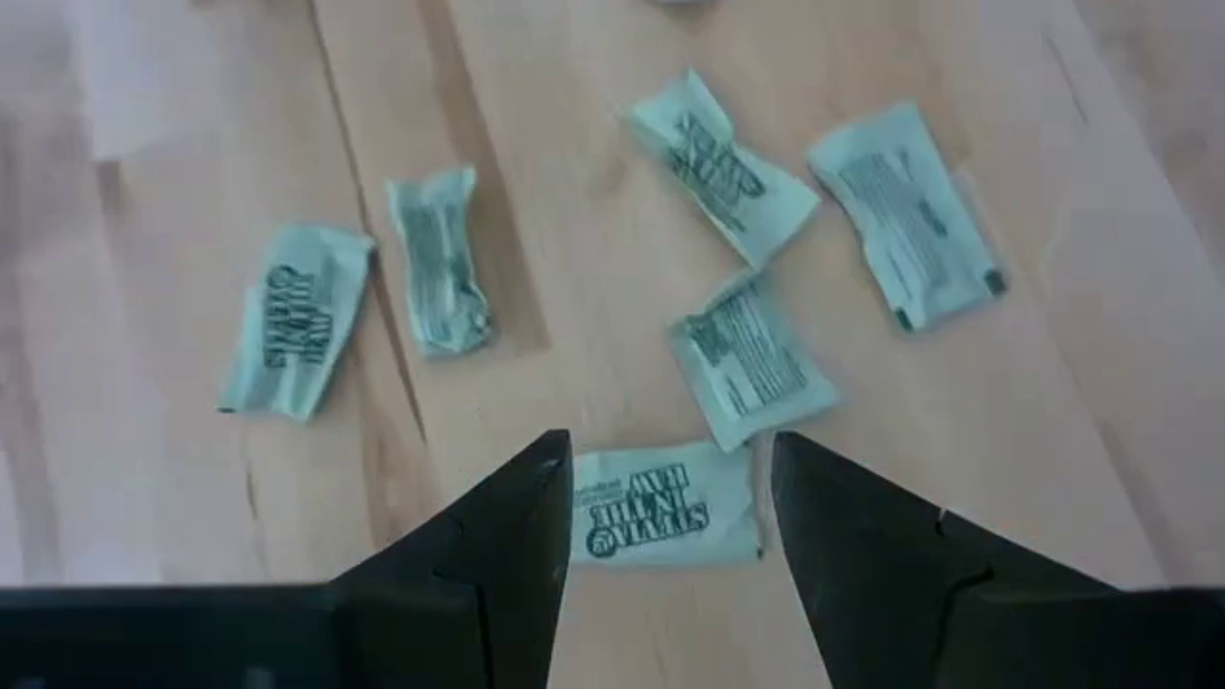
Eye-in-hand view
To grasp the pale green Stevia packet at column 303, row 299, what opening width is needed?
=> 1.3 inches
From the image, estimate how long the pale green Stevia packet at column 303, row 299 really is.
=> 2.3 inches
Tell me how far into the scene the pale green Stevia packet at column 303, row 299 sits, measured from the camera.
=> 7.2 inches
